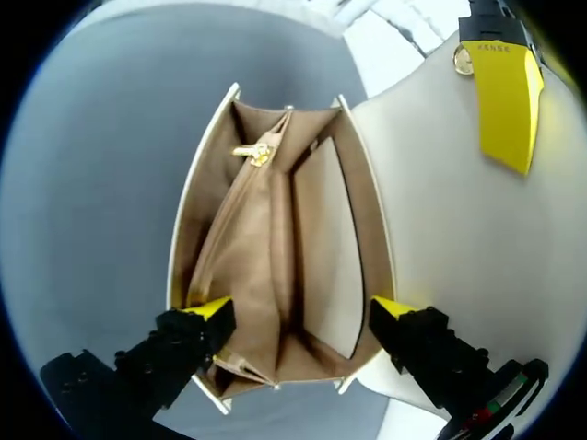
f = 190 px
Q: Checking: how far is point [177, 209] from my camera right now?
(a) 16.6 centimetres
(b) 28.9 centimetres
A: (a) 16.6 centimetres
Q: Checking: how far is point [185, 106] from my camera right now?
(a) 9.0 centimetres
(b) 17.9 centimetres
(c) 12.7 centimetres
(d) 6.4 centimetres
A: (b) 17.9 centimetres
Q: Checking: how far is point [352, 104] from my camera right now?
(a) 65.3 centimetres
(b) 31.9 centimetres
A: (b) 31.9 centimetres
